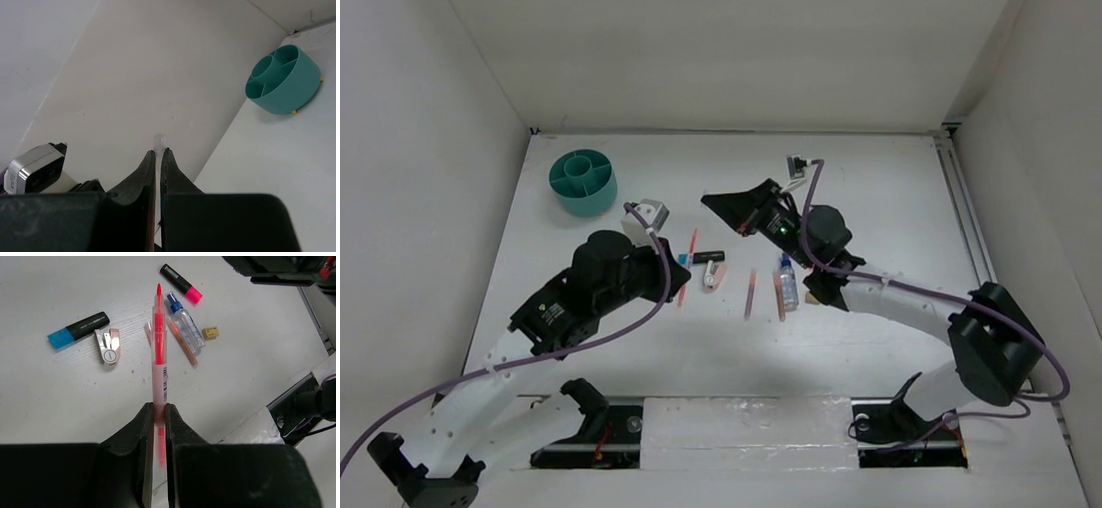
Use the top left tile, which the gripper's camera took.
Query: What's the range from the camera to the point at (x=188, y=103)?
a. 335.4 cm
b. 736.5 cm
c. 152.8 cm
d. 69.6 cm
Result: d. 69.6 cm
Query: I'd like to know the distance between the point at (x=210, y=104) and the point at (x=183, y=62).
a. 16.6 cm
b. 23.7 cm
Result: a. 16.6 cm
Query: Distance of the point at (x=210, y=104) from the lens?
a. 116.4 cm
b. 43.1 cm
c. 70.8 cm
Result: c. 70.8 cm
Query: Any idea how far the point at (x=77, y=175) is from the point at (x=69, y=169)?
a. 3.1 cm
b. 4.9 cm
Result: a. 3.1 cm
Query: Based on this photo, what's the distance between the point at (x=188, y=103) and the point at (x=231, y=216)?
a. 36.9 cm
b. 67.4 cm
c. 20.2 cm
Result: b. 67.4 cm
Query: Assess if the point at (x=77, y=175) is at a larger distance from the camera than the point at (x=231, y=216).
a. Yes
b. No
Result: a. Yes
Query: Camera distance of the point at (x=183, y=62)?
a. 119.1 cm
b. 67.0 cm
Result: b. 67.0 cm
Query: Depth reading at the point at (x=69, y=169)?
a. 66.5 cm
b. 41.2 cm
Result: a. 66.5 cm
